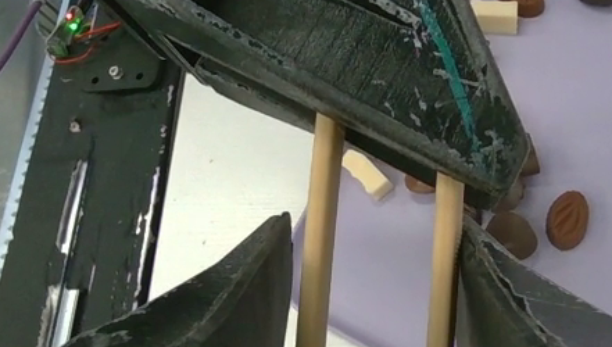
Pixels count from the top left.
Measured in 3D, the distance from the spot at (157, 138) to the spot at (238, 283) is 15 inches.
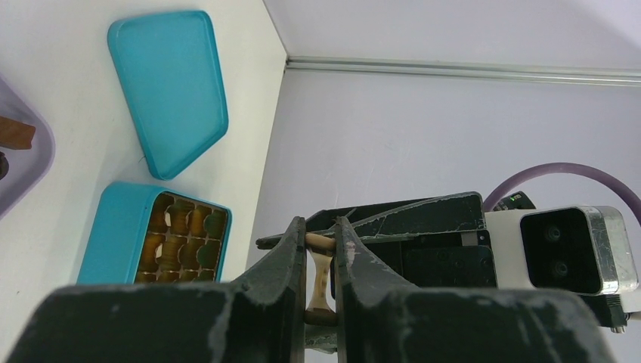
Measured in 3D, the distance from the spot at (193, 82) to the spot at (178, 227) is 8 inches.
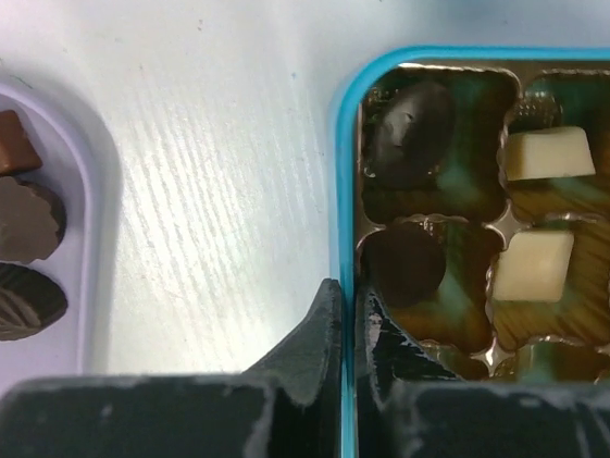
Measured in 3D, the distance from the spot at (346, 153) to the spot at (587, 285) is 4 inches.
